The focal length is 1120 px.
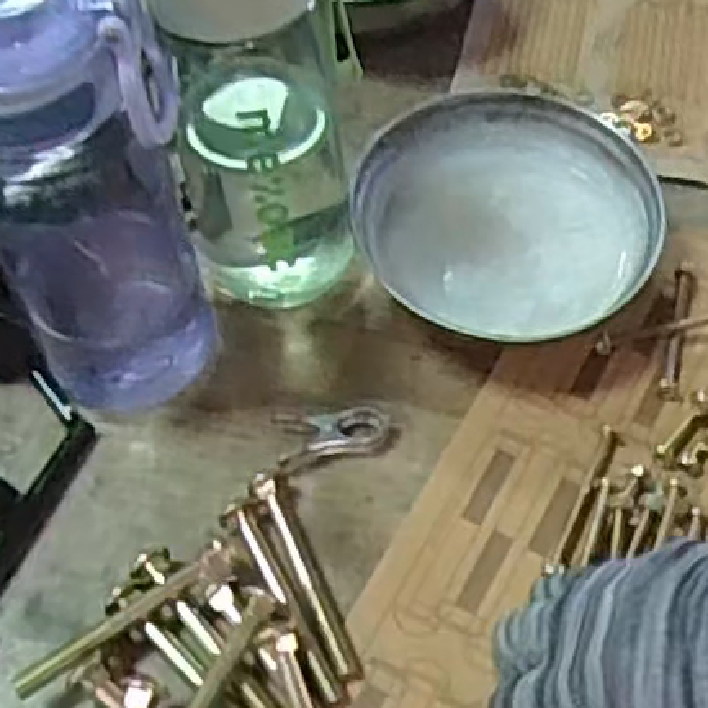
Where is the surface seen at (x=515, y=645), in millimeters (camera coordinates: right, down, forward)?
(57, 102, 391)

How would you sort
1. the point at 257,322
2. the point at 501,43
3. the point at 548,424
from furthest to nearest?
the point at 501,43
the point at 257,322
the point at 548,424

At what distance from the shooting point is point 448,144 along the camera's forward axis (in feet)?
1.855

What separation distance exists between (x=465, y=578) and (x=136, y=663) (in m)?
0.137

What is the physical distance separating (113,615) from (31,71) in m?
0.211

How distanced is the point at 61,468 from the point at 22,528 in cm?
3.2

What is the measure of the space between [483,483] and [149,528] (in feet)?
0.481

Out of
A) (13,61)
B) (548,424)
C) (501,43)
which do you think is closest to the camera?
(13,61)

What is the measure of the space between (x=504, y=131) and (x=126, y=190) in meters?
0.190

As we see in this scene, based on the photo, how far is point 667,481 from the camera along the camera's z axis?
475 millimetres

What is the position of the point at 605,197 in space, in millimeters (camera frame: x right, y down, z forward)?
(124, -77, 544)

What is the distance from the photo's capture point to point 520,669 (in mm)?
385

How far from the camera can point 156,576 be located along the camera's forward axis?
0.469 metres

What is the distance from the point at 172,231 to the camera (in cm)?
52.2

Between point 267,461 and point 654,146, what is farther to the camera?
point 654,146

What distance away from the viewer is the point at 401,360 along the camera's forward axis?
53.6 cm

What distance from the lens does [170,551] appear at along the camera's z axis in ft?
1.604

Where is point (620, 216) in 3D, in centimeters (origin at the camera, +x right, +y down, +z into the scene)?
(12.9, -6.7, 53.6)

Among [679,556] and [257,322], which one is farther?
[257,322]

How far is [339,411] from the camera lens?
20.50 inches

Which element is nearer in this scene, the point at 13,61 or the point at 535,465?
the point at 13,61

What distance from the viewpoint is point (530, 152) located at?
22.20 inches
